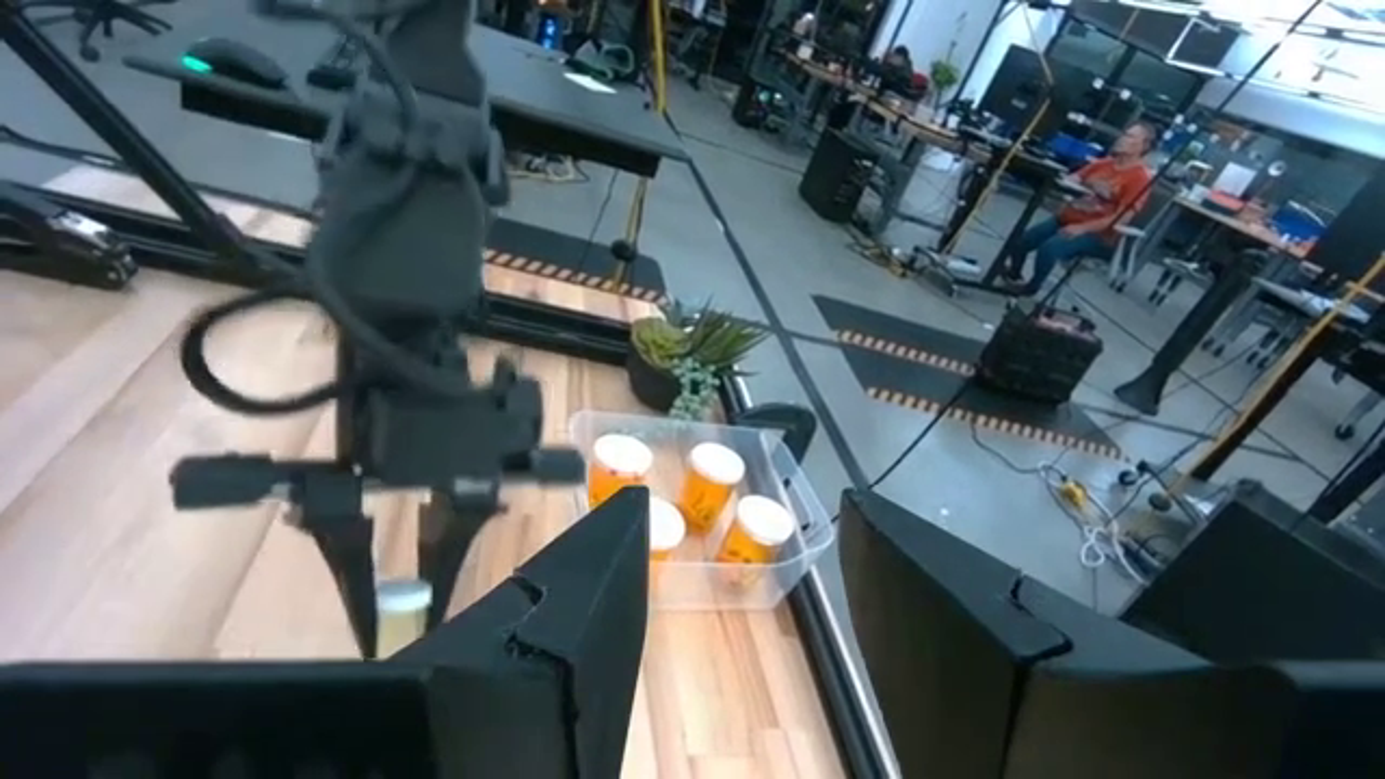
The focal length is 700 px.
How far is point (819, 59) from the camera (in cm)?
534.6
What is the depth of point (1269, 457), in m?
3.578
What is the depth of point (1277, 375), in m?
2.596
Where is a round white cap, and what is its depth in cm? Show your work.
Position in the image: (767, 520)
Edge pixels: (738, 507), (790, 533)
Apparent span = sqrt((790 - 738)^2 + (533 - 507)^2) = 58 px
Real span ≈ 4.5 cm
Depth = focal length * real span / apparent span = 700 * 4.5 / 58 = 54.3 cm
